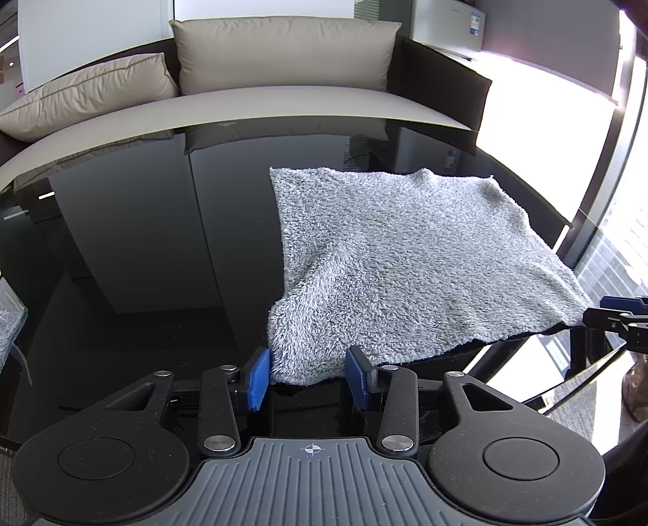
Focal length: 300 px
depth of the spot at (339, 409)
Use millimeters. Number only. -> 151
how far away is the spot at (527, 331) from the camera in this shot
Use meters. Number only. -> 0.185
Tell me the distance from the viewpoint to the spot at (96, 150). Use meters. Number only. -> 0.477
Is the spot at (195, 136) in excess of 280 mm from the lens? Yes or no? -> yes
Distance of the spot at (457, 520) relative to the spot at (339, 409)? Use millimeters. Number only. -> 118
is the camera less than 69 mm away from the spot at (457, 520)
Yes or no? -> yes
